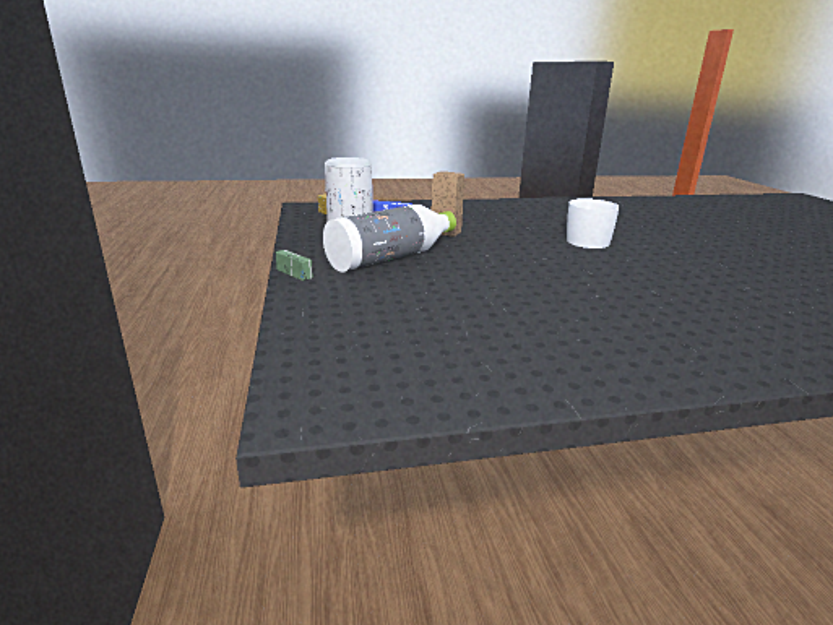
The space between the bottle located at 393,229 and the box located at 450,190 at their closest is 2.7 centimeters.
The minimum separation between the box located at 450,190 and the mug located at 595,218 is 16.5 centimeters.
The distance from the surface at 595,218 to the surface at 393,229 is 31.0 centimeters.
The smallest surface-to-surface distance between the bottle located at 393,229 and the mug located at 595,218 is 18.0 centimeters.
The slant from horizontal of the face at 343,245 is 89°.
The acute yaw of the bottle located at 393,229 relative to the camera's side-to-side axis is 41°.
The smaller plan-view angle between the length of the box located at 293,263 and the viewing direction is 49°.
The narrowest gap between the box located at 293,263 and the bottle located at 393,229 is 4.0 centimeters.
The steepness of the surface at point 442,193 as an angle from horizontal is 90°.
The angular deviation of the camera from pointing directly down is 65°.
